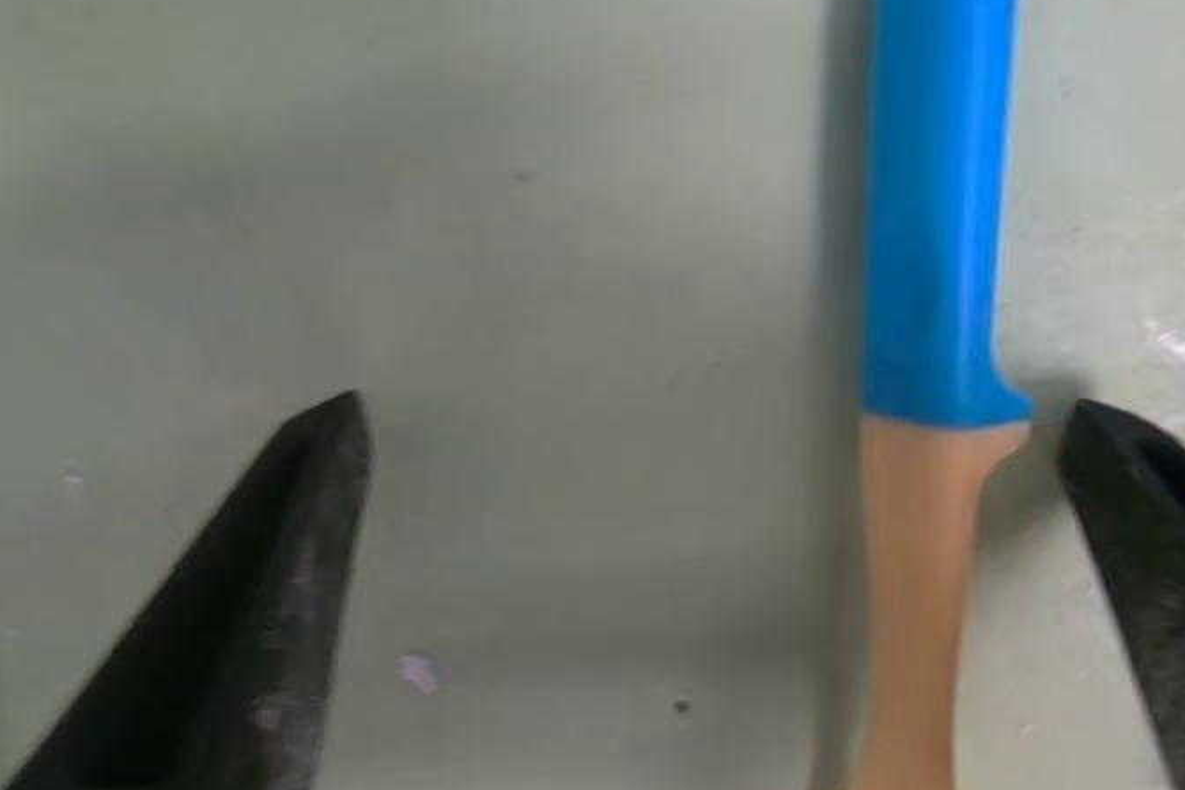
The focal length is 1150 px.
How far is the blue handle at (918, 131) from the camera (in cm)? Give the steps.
Actual span ≈ 1.3 cm
Endpoints: (868, 131), (1006, 131)
Span in the image = 1006 - 868 = 138 px
Depth = focal length × actual span / span in the image = 1150 × 1.3 / 138 = 10.8 cm
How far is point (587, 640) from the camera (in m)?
0.135
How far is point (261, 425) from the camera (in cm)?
12.9
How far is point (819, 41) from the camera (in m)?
0.115
